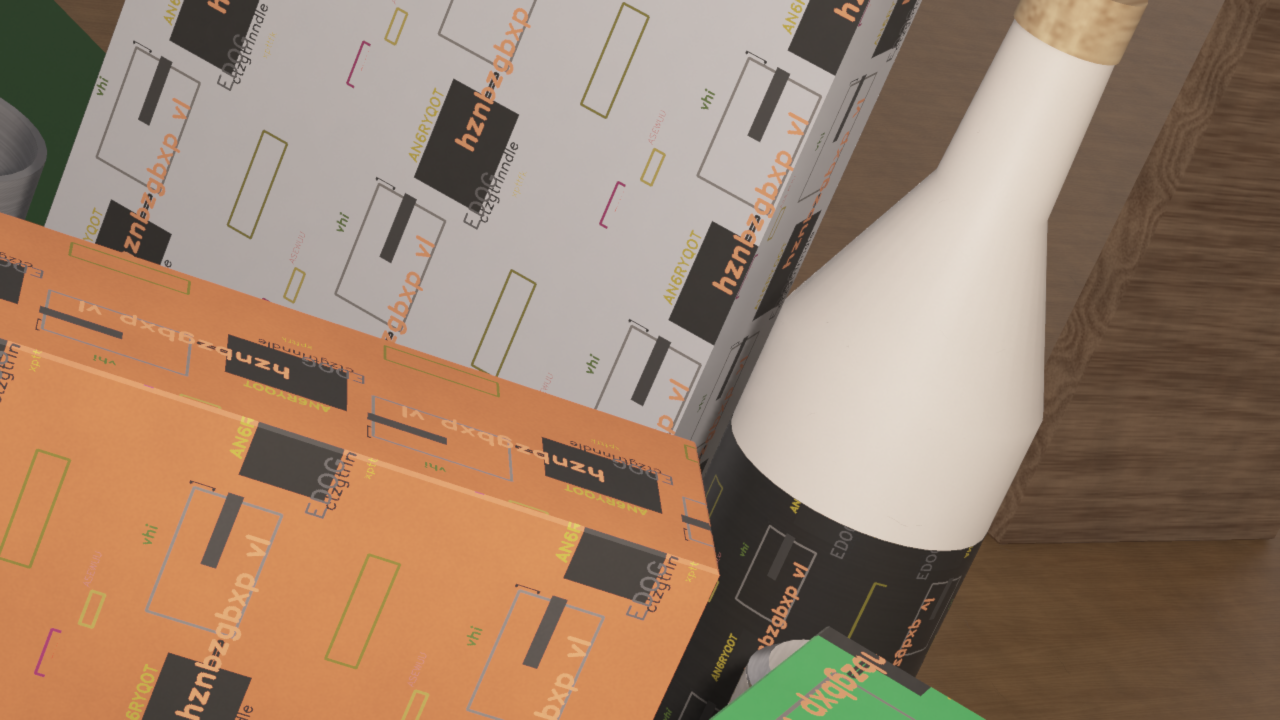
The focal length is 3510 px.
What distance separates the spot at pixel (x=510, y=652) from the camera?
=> Looks like 720 millimeters.
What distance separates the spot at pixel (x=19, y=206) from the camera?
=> Looks like 1075 millimeters.
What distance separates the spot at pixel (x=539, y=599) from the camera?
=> Looks like 715 millimeters.
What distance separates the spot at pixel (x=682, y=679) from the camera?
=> Looks like 950 millimeters.
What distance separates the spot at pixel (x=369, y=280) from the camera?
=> Looks like 991 millimeters.
